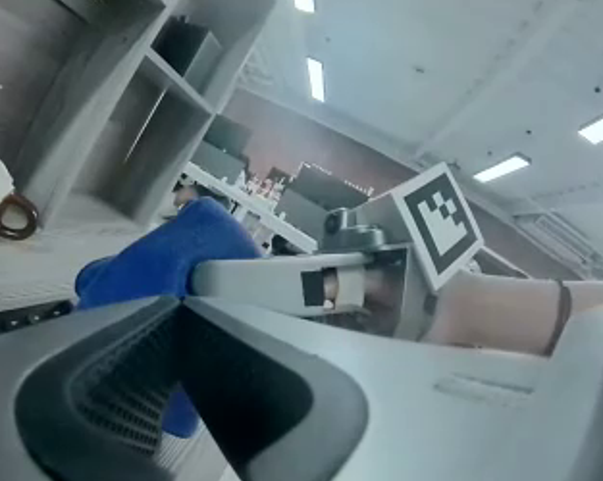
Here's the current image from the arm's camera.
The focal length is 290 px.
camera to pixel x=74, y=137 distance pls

262 mm

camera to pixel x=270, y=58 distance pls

4168 mm

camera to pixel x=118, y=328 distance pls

75 mm

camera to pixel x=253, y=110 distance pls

5008 mm

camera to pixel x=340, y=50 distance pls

3284 mm

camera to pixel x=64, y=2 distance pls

196 mm

